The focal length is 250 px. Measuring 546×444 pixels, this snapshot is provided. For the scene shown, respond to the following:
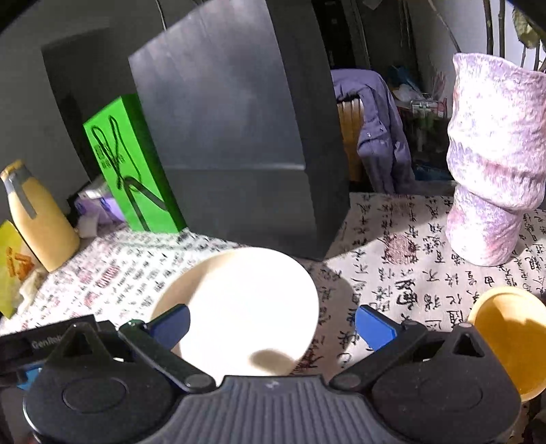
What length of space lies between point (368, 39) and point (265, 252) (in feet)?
8.827

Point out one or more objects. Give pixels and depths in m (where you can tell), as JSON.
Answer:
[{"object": "orange dish", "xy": [512, 337]}, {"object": "cream plate", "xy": [246, 307], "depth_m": 0.290}, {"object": "dark grey box", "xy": [232, 136], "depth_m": 0.257}, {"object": "pink mottled vase", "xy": [494, 160]}]

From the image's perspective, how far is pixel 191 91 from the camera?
24.2 cm

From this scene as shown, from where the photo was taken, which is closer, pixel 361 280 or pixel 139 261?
pixel 361 280

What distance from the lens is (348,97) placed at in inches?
30.02

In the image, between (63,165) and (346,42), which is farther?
(346,42)

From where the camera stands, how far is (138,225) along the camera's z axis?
19.67 inches

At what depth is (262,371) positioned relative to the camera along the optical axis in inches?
8.85

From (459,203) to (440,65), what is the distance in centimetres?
171.4

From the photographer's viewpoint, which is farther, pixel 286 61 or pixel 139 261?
pixel 139 261

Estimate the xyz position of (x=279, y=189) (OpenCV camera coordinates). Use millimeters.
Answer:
(7, -63, 271)

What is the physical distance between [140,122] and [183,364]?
0.402 meters

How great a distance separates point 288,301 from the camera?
284 mm

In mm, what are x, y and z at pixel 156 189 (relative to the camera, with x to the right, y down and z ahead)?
(-201, -98, 398)

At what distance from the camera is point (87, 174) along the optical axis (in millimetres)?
2256

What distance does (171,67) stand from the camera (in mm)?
233

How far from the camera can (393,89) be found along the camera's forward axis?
1462 mm

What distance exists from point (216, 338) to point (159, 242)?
0.265 meters
